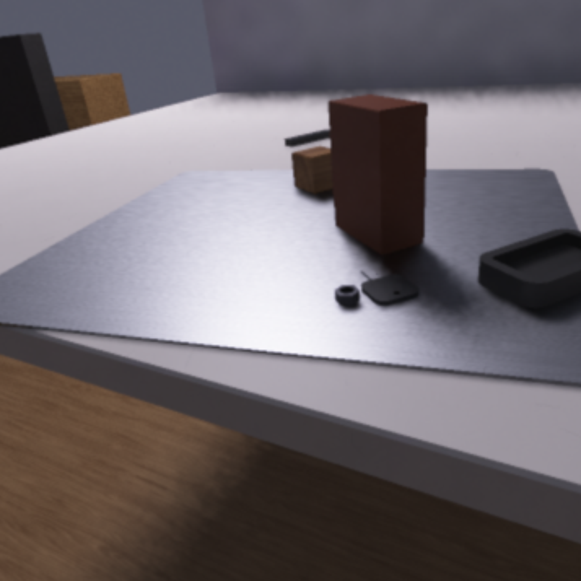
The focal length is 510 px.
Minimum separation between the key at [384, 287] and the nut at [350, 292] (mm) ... 5
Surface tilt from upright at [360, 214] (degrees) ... 0
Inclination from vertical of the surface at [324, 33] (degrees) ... 0
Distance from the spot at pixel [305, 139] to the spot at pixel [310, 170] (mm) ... 234
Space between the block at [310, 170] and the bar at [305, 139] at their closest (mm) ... 180
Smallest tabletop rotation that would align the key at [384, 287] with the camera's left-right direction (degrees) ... 70
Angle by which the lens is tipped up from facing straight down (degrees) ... 63
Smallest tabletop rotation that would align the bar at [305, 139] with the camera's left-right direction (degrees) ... 34
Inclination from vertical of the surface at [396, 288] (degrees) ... 89
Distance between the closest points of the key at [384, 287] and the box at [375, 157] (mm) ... 24
